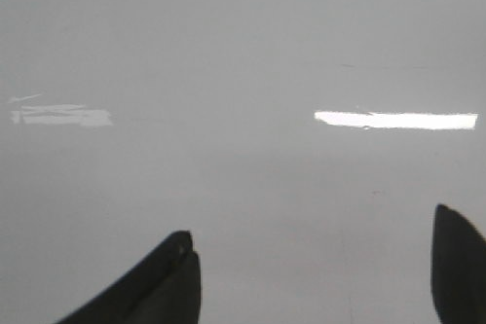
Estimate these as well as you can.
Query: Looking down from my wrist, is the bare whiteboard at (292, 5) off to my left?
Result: yes
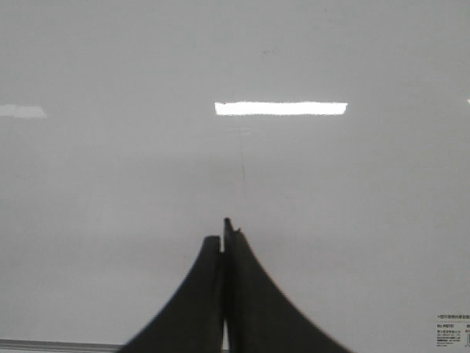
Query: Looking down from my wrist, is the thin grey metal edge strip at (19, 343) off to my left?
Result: yes
